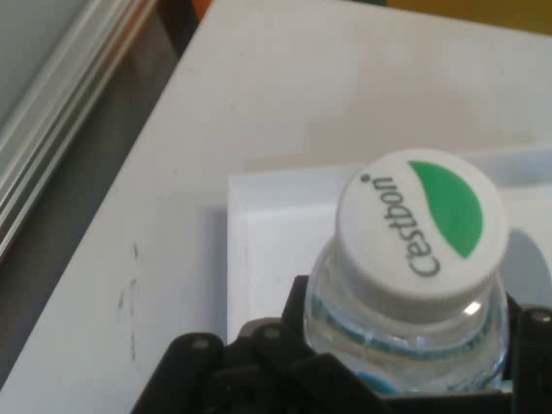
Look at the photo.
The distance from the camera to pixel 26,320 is 766 millimetres.
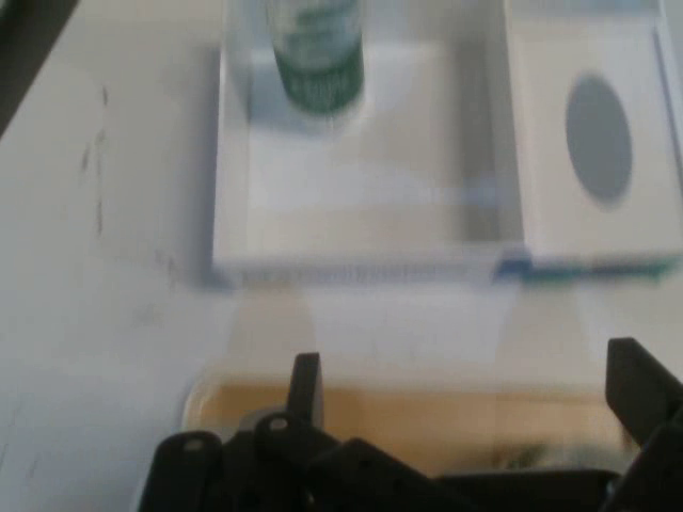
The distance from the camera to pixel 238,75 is 481 millimetres.
